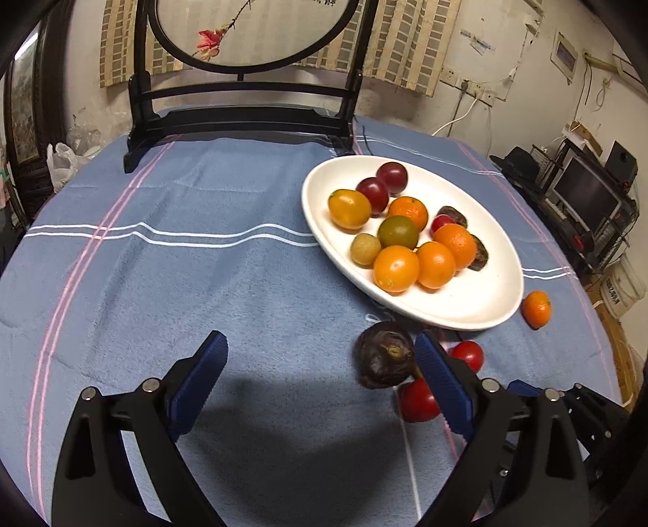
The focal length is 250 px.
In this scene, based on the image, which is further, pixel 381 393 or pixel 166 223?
pixel 166 223

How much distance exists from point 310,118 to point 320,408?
381mm

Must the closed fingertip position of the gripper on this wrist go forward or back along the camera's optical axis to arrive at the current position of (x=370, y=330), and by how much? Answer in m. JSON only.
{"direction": "forward", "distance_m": 0.027}

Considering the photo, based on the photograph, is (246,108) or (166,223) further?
(246,108)

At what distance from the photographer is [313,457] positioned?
0.371ft

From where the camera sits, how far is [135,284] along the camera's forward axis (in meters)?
0.16

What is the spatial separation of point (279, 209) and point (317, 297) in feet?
0.35

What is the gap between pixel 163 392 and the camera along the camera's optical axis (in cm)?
6.4

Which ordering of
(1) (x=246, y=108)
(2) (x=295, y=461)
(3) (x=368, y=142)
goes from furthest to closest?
(3) (x=368, y=142)
(1) (x=246, y=108)
(2) (x=295, y=461)

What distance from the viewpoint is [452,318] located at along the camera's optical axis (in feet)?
0.60

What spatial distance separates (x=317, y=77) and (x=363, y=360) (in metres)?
1.06

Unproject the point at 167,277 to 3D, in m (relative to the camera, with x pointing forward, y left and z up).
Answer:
(0.174, 0.123, -0.008)

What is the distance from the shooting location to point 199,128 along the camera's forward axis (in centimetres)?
32.0

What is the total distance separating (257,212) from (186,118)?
24.3 cm

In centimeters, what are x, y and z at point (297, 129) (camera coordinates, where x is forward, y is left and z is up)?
(35.0, 3.6, 21.5)

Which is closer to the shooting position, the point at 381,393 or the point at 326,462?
the point at 326,462

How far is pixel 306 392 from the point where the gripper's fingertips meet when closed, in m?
0.04

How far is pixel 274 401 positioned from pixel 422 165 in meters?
0.45

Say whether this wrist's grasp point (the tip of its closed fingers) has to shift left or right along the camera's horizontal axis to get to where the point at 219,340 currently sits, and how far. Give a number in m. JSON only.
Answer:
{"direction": "left", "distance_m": 0.045}

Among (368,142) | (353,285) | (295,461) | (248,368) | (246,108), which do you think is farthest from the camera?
(368,142)

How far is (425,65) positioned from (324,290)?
3.274 feet

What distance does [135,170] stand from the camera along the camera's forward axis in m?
0.27

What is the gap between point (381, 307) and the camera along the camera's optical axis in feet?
0.63

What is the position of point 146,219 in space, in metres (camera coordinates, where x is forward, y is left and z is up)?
(0.208, 0.179, 0.048)

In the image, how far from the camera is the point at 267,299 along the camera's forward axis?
17.8 cm

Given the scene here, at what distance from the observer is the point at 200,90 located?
0.892ft

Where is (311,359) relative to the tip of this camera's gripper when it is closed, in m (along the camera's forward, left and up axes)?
(0.025, 0.005, -0.026)
